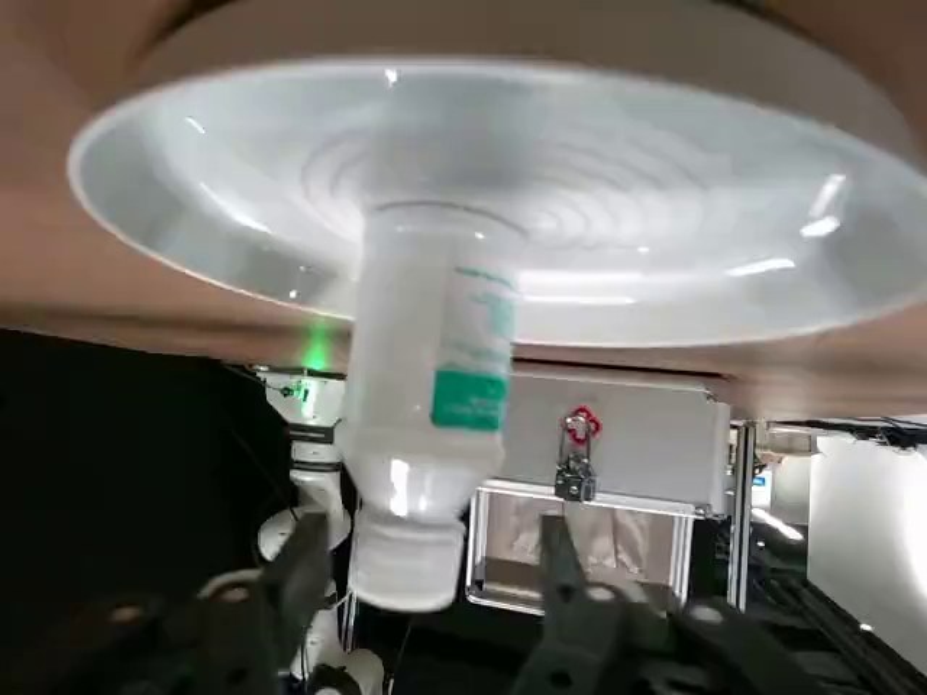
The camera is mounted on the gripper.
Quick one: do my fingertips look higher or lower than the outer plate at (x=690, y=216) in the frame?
lower
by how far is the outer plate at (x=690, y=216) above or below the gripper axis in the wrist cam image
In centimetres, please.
8.6 up
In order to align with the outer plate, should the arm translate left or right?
right
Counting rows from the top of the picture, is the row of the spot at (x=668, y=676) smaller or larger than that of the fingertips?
larger
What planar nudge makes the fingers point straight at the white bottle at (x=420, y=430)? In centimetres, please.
0.3 left; 3.4 up
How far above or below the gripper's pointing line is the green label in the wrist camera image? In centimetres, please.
4.1 up
